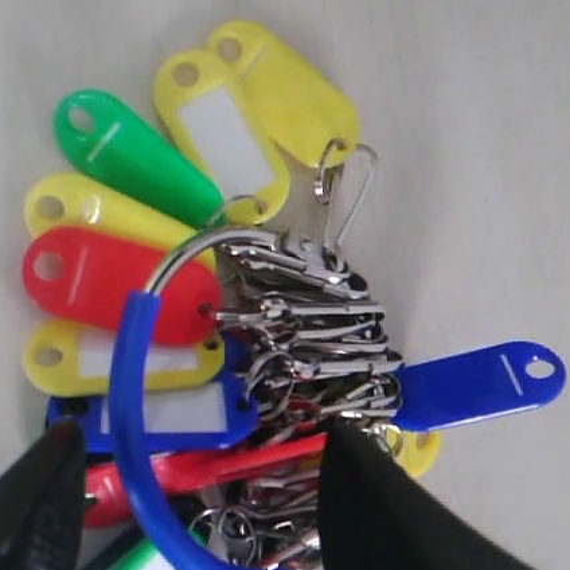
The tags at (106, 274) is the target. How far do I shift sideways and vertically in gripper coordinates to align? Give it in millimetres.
Left by 24 mm and up by 22 mm

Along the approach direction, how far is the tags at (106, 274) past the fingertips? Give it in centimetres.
5 cm

